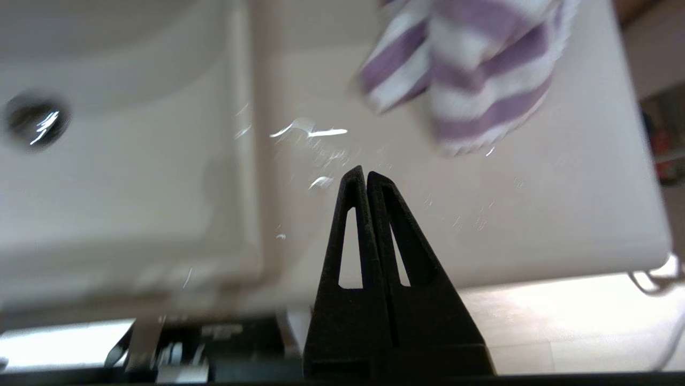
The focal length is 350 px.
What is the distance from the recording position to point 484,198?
33.0 cm

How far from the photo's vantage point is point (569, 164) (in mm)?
329

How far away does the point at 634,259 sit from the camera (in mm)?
308

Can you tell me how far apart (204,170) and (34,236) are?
237 mm

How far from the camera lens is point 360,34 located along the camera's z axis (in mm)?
364

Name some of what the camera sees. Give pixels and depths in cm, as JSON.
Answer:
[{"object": "towel", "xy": [465, 70], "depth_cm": 30.9}]

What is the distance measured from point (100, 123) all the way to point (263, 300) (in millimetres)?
307

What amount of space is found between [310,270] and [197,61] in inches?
10.09

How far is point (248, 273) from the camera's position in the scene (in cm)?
28.1

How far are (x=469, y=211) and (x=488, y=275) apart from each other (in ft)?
0.201

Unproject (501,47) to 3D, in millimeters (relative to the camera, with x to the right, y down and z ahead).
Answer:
(137, -128, 298)

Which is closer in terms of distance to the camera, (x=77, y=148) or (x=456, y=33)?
(x=456, y=33)

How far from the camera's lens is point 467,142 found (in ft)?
1.108

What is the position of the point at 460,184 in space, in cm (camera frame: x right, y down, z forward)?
(11.3, -1.0, 33.3)

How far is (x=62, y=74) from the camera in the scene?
42.1 cm

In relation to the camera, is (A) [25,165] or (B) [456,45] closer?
(B) [456,45]

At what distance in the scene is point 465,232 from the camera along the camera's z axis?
0.325 m
